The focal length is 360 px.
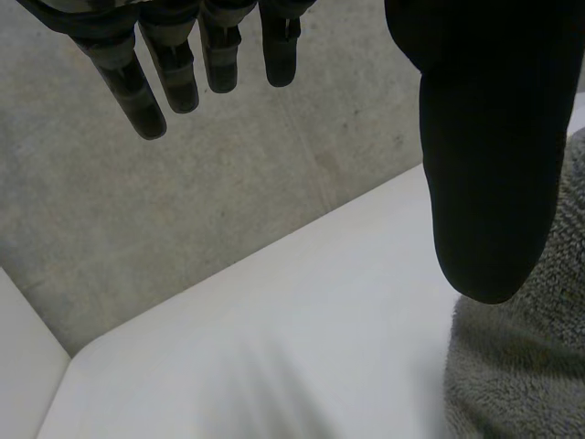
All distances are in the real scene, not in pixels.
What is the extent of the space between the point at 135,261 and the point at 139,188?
13.3 cm

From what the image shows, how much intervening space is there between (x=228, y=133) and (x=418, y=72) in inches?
17.58

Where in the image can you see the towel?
[521,366]

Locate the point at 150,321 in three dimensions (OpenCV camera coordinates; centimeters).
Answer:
(-24.8, 17.1, 61.9)

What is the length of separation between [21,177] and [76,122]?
12.4 cm

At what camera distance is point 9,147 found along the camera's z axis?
559 mm

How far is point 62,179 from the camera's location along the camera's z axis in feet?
1.941

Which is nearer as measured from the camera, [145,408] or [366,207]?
[145,408]

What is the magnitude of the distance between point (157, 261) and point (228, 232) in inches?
5.58

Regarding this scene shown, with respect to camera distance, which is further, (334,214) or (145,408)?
(334,214)

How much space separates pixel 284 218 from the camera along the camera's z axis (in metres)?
0.739

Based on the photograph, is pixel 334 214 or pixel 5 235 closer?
pixel 5 235

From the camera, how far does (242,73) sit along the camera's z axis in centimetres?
66.0

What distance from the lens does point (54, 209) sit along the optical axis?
0.595 meters

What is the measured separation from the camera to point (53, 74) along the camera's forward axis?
56.2 centimetres

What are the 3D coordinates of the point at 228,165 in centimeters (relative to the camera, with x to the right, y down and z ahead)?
(-12.4, -10.9, 68.1)

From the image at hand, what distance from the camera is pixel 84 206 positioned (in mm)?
609

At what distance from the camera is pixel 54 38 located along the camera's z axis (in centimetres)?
55.4
